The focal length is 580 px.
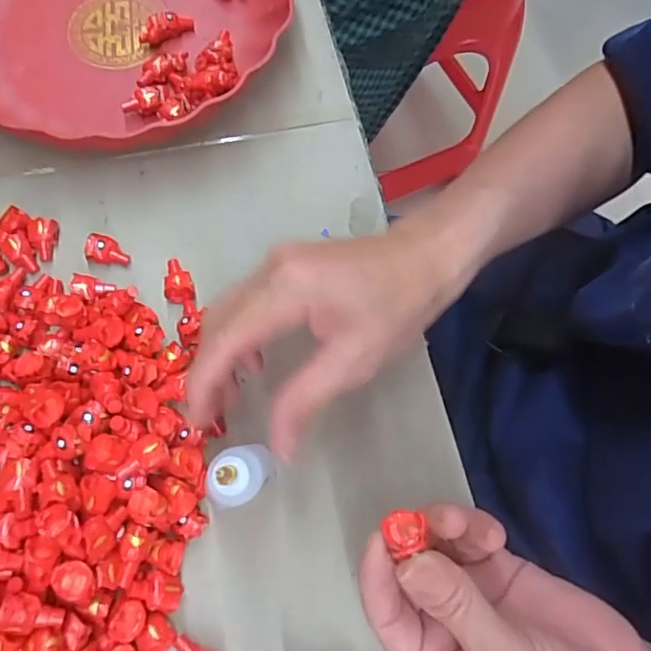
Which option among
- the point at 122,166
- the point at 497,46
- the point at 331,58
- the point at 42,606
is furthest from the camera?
the point at 497,46

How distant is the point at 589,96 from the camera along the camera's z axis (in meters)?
0.344

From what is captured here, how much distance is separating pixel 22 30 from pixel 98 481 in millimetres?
318

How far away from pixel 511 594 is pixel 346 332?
5.26 inches

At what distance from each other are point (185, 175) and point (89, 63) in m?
0.111

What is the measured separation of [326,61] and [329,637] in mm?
342

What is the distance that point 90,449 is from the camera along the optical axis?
0.269m

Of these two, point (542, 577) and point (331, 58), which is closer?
point (542, 577)

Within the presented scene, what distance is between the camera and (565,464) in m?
0.385

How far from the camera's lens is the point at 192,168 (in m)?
0.354

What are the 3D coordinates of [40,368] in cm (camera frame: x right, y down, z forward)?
(-14.7, 2.2, 28.7)

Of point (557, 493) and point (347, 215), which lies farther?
point (557, 493)

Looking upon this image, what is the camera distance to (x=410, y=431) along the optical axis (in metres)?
0.320

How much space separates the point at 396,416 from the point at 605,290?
13.0 cm

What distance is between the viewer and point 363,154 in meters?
0.366

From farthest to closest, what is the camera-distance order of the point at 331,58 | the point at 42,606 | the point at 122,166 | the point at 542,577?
the point at 331,58 > the point at 122,166 > the point at 542,577 > the point at 42,606

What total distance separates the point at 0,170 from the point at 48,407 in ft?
0.570

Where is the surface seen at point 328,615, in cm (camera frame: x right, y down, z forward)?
(0.0, 13.7, 29.3)

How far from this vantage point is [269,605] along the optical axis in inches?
11.43

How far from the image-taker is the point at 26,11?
1.241ft

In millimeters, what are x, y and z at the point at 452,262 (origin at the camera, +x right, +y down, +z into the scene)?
(58, -31, 275)

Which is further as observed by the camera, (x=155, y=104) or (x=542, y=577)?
(x=155, y=104)

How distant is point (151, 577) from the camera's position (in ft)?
0.902
